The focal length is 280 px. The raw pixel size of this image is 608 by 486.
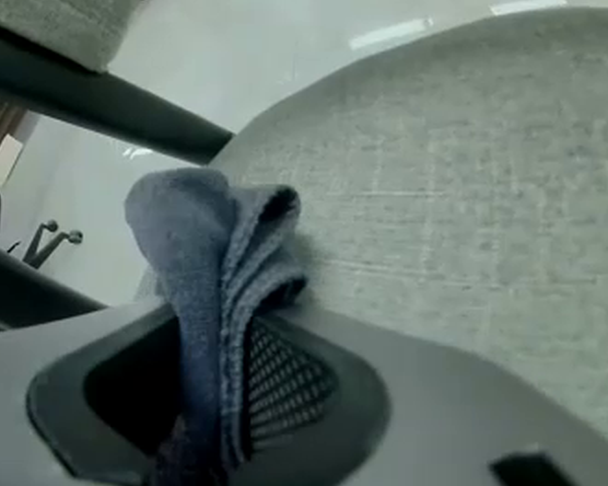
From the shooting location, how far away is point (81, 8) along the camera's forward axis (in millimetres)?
74

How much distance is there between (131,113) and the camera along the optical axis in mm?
129

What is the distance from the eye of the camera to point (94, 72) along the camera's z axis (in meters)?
0.10

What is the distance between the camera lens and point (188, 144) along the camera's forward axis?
173 mm

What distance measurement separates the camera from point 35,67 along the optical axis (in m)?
0.07

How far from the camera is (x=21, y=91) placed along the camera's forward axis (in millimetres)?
74

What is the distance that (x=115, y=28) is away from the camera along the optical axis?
0.308ft

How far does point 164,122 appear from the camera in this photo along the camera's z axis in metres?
0.15

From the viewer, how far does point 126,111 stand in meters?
0.13
